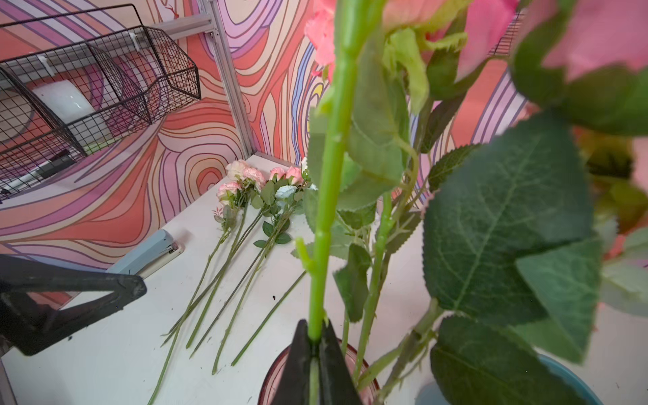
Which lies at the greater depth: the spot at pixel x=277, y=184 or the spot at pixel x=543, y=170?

the spot at pixel x=277, y=184

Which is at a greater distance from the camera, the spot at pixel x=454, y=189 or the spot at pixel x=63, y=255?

the spot at pixel x=63, y=255

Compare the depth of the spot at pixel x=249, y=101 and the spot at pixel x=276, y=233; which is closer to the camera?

the spot at pixel x=276, y=233

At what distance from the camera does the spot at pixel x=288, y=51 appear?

approx. 22.7 inches

